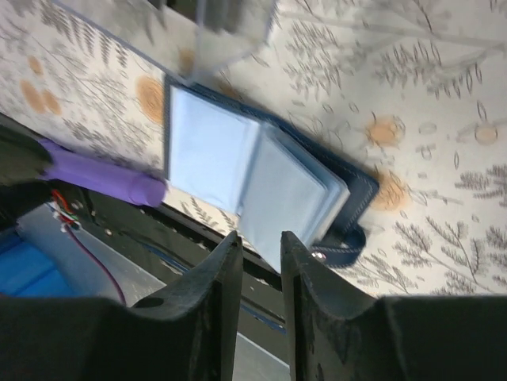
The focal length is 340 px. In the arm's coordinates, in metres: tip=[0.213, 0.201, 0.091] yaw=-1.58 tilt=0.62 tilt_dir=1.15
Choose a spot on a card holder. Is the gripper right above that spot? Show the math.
Card holder: at (337, 249)
Going straight down, the gripper lands at: (341, 151)
Error right in the image ≈ 0.015 m
Error up in the image ≈ -0.058 m
Image right, in the arm's axes = (cos(yaw), sin(yaw)) = (cos(-1.58), sin(-1.58)) = (-0.009, -1.000)
Image up, in the arm's axes = (-sin(yaw), cos(yaw)) = (1.000, -0.009)
Move = error right × image right + error up × image up = 0.015 × (-0.009, -1.000) + (-0.058) × (1.000, -0.009) = (-0.058, -0.014) m
Goal = tip + move = (0.213, 0.201) + (-0.058, -0.014) = (0.155, 0.187) m
Distance to move = √((-0.058)² + (-0.014)²) = 0.060 m
Lined up (within 0.02 m)? 0.060 ≥ 0.02, so no
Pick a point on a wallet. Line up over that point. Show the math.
Wallet: at (244, 162)
Going straight down, the gripper lands at: (341, 151)
Error right in the image ≈ -0.065 m
Error up in the image ≈ -0.023 m
Image right, in the arm's axes = (cos(yaw), sin(yaw)) = (cos(-1.58), sin(-1.58)) = (-0.009, -1.000)
Image up, in the arm's axes = (-sin(yaw), cos(yaw)) = (1.000, -0.009)
Move = error right × image right + error up × image up = -0.065 × (-0.009, -1.000) + (-0.023) × (1.000, -0.009) = (-0.022, 0.065) m
Goal = tip + move = (0.213, 0.201) + (-0.022, 0.065) = (0.191, 0.266) m
Distance to move = √((-0.022)² + 0.065²) = 0.069 m
Lined up already (within 0.02 m)? 0.069 ≥ 0.02, so no
